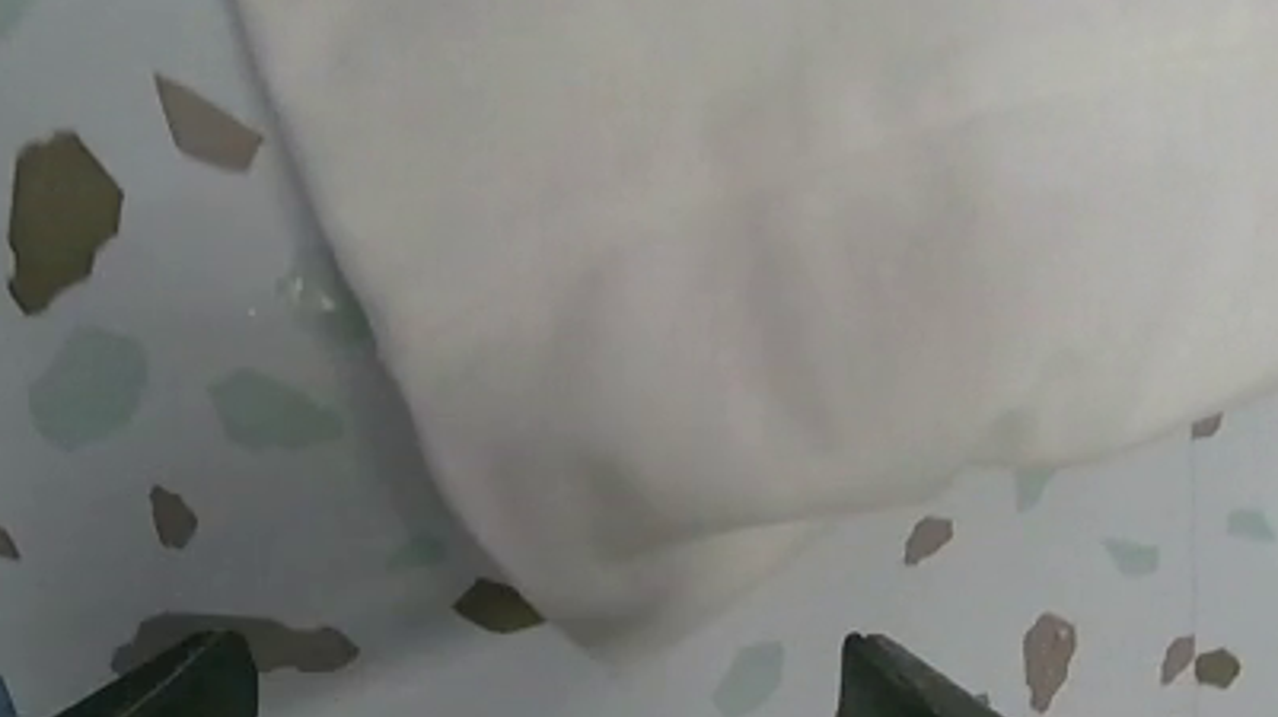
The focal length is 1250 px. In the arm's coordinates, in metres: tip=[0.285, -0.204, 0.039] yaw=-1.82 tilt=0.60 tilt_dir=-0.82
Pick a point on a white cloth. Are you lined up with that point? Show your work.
White cloth: at (827, 94)
Spot straight below the gripper: (474, 559)
Gap right in the picture ≈ 0.052 m
Gap up in the picture ≈ 0.063 m
Picture right, in the arm's axes = (cos(yaw), sin(yaw)) = (cos(-1.82), sin(-1.82)) = (-0.247, -0.969)
Picture up, in the arm's axes = (-sin(yaw), cos(yaw)) = (0.969, -0.247)
Move = gap right * picture right + gap up * picture up = 0.052 * (-0.247, -0.969) + 0.063 * (0.969, -0.247) = (0.048, -0.066) m
New position = tip + move = (0.285, -0.204) + (0.048, -0.066) = (0.333, -0.270) m
Distance to move = sqrt(0.048^2 + (-0.066)^2) = 0.082 m
Lined up (within 0.02 m)? 0.082 >= 0.02, so no
